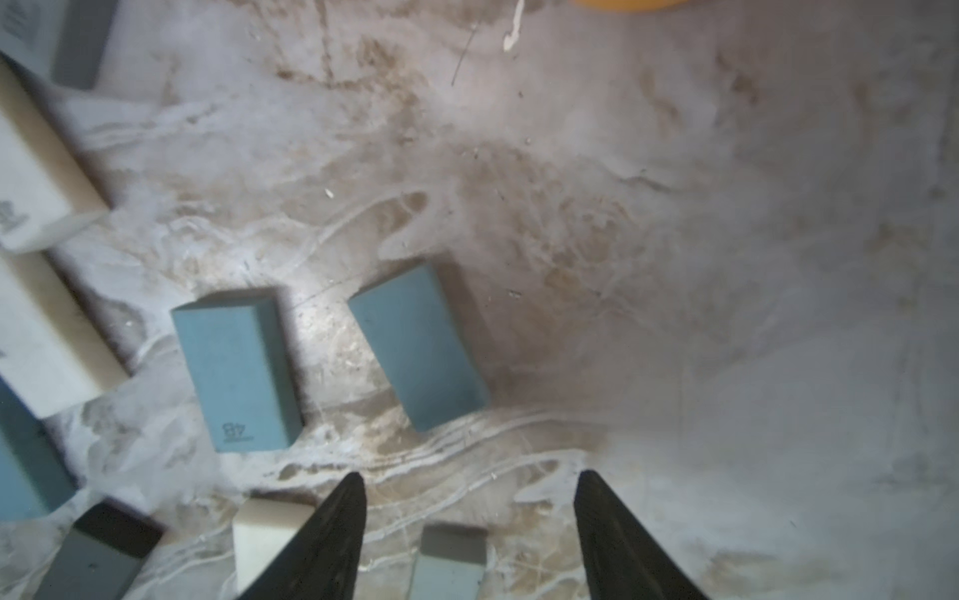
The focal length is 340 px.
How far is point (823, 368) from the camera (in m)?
0.11
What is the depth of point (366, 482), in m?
0.12
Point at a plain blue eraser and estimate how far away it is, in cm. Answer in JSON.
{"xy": [421, 344], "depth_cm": 9.4}
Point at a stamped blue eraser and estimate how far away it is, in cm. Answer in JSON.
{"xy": [238, 369], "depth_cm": 9.6}
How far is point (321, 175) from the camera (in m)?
0.09
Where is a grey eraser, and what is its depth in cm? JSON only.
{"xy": [452, 555], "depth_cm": 11.9}
